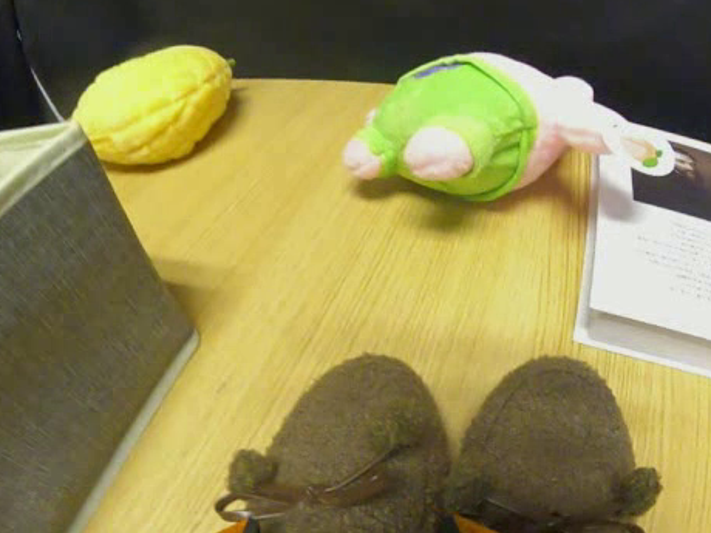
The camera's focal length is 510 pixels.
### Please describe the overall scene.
The scene shows a light wooden surface against a dark background. A soft yellow item and a green and pale pink plush lie towards the back, with a grey box-like object on the left and a white, book-like item on the right. Two dark, fuzzy coverings are visible at the bottom edge.

### Tell me how much more distant the table at <303, 254> is than the plush toy at <484, 130>. (Unit: centimetres)
7.3

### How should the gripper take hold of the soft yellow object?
It should close gently around the middle of the object, so that the soft fabric is not crushed.

### How far into the scene is pixel <581, 170>, counting from the camera? (Unit: centimetres)
39.8

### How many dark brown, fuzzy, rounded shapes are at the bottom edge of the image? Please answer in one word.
Two

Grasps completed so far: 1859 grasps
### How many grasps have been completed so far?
1859 grasps

### Depth reading at pixel <98, 226>? (Unit: centimetres)
19.5

### Is it more than 80 centimetres from the camera to pixel <130, 209>? True or false?
false

